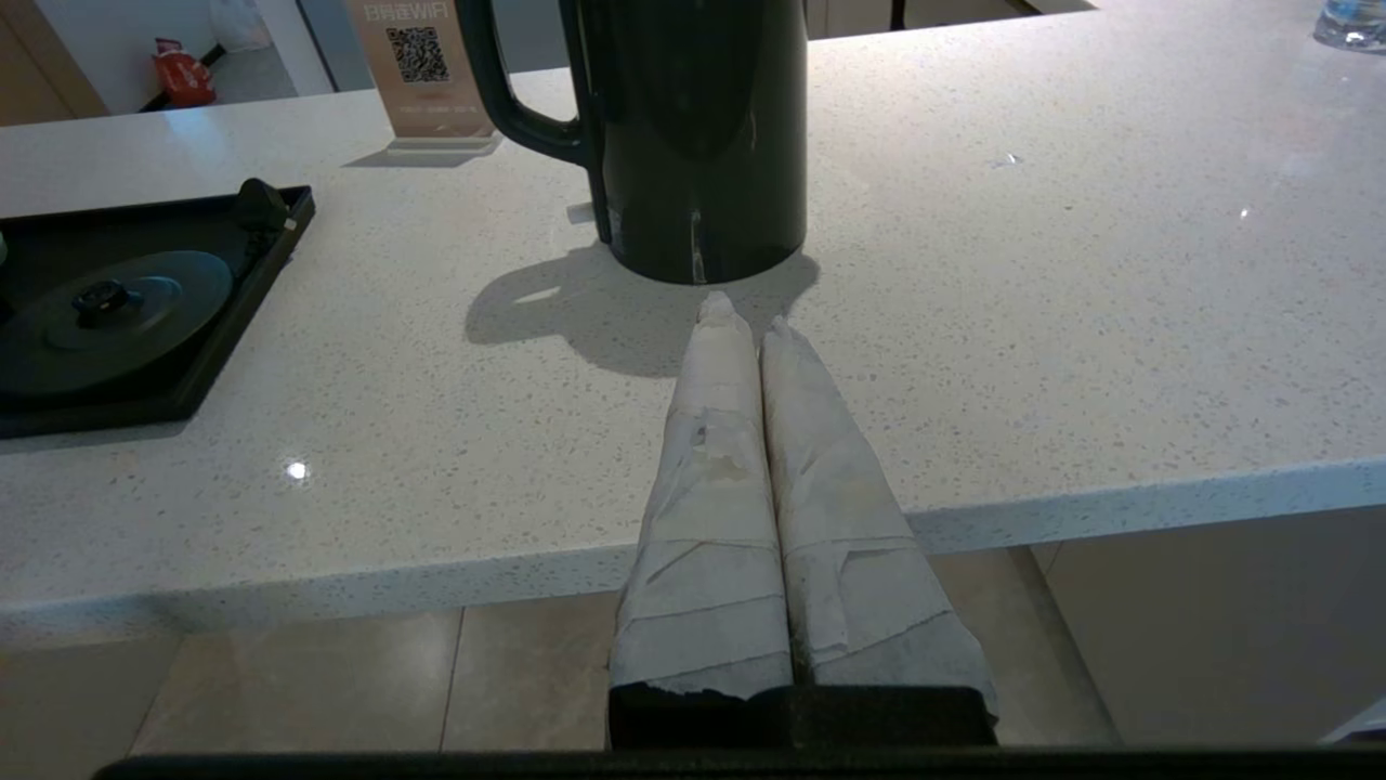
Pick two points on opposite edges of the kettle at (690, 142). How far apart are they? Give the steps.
Actual size: about 17.3 cm
Edges: (514, 142), (807, 142)
Size in pixels = 807 - 514 = 293 px
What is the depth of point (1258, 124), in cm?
53.7
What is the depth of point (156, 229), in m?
0.535
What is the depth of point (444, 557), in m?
0.314
